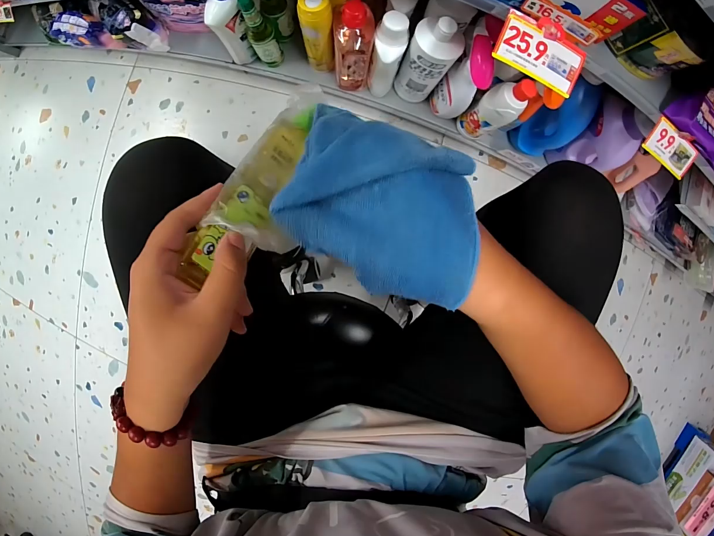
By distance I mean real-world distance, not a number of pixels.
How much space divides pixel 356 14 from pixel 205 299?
0.428m

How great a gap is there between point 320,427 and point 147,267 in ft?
0.756

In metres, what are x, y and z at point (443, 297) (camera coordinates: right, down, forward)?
(0.051, 0.017, 0.206)

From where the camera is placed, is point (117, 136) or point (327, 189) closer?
point (327, 189)

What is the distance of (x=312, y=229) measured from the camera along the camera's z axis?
20.4 cm

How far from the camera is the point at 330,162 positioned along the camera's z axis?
0.190m

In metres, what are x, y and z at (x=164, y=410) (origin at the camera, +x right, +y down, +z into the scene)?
(-0.122, 0.094, 0.197)

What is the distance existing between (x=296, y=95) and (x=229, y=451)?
14.71 inches

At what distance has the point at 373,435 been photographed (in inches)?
13.16

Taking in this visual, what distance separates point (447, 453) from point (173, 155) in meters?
0.408

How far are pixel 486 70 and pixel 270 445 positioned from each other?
1.765 ft

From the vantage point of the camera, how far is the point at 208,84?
70.8 cm

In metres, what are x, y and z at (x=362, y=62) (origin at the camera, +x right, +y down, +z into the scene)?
(0.018, -0.329, 0.515)

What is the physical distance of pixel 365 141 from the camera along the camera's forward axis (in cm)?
18.9

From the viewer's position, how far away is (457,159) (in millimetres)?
207

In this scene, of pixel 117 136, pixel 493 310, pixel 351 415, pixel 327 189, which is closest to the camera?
pixel 327 189

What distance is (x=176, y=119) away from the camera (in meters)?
0.710

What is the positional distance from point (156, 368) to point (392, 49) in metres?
0.499

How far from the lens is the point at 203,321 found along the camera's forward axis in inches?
7.84

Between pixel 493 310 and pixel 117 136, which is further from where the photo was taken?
pixel 117 136

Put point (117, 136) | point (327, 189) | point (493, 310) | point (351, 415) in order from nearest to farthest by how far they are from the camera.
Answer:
point (327, 189) < point (493, 310) < point (351, 415) < point (117, 136)

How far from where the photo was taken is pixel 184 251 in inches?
8.84
